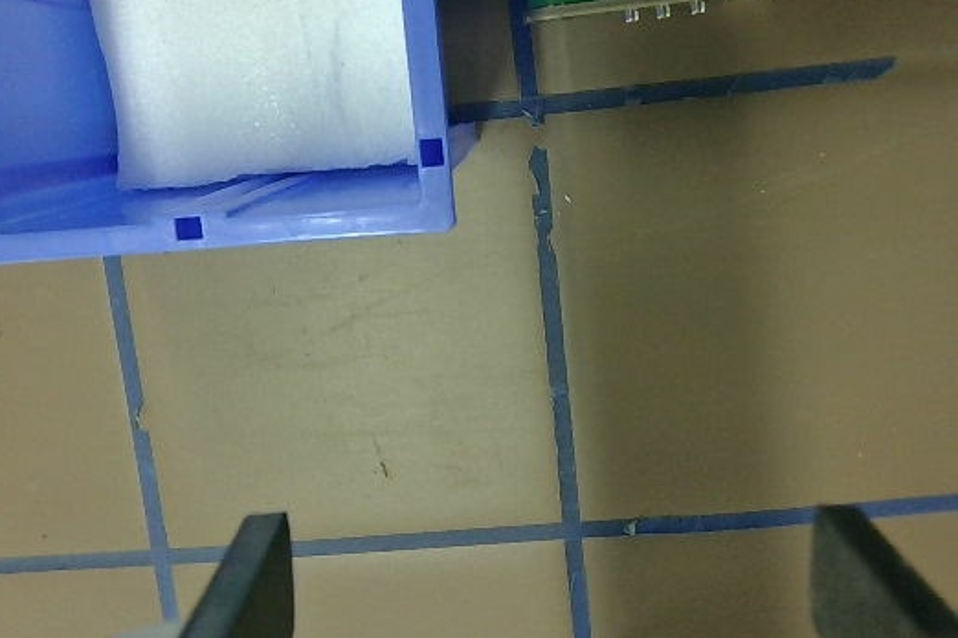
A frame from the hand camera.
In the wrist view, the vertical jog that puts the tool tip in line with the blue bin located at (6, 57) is 11 cm up.
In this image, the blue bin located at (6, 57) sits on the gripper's left.
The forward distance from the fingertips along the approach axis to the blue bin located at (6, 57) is 21 cm.
